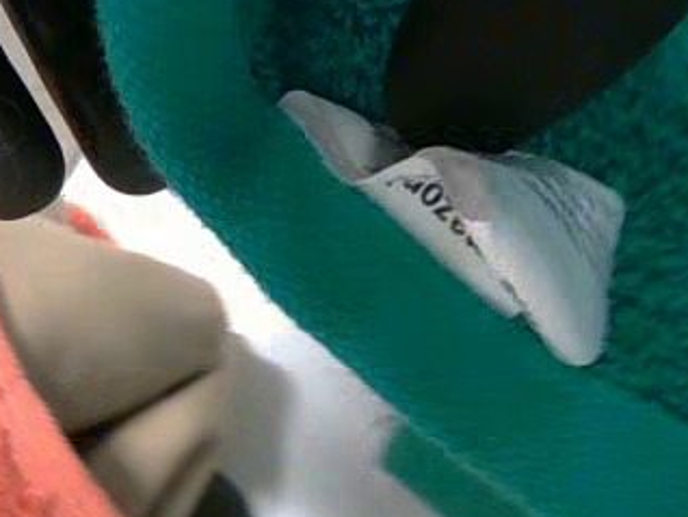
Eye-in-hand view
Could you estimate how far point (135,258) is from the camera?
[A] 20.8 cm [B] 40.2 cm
A
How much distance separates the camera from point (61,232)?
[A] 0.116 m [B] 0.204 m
B
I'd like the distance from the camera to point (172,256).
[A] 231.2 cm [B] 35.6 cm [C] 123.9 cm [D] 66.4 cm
B
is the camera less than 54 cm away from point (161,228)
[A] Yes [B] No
A
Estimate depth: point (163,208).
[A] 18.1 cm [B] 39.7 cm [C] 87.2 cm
B
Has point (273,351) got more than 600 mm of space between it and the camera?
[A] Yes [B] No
B
